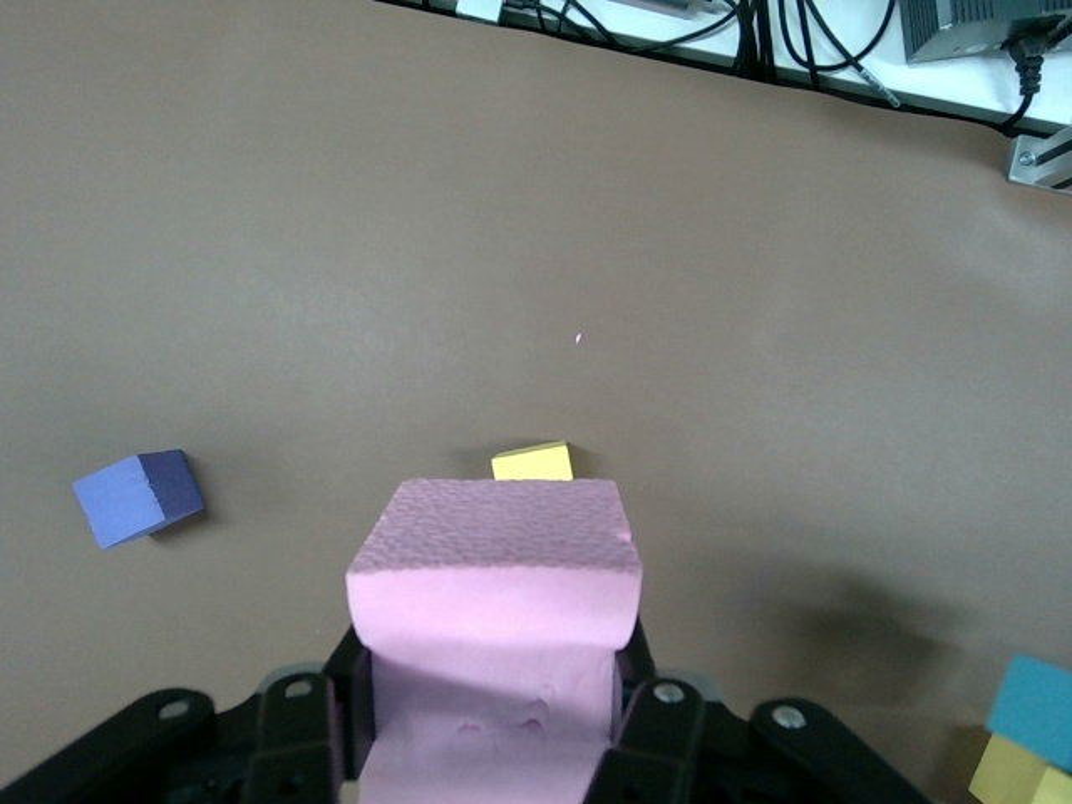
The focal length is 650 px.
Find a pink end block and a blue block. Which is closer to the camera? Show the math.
Pink end block: at (493, 590), depth ≈ 13.1 cm
Blue block: at (143, 493), depth ≈ 51.9 cm
Depths: 13.1 < 51.9
Closer to the camera: pink end block
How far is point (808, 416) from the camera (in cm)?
56.6
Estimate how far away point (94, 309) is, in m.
0.579
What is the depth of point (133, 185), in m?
0.578
